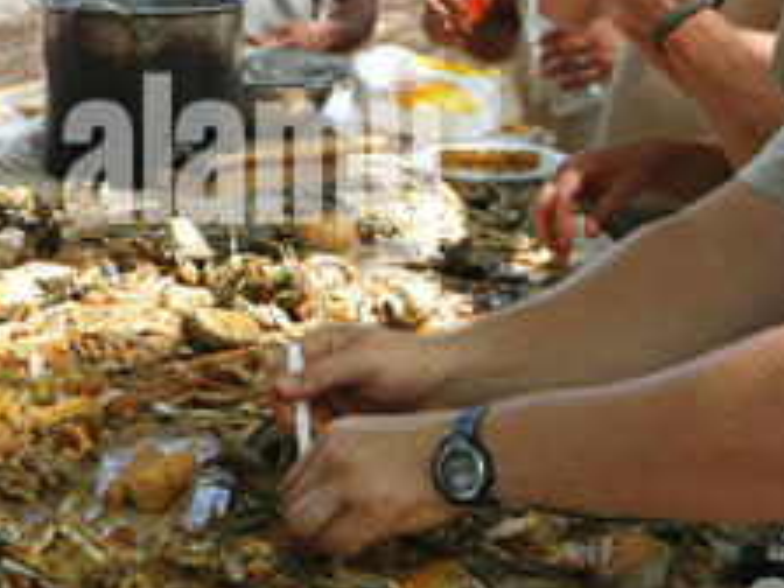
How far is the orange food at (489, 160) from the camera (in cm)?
353.1
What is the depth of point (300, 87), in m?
3.69
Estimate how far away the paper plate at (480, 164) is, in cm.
354.1
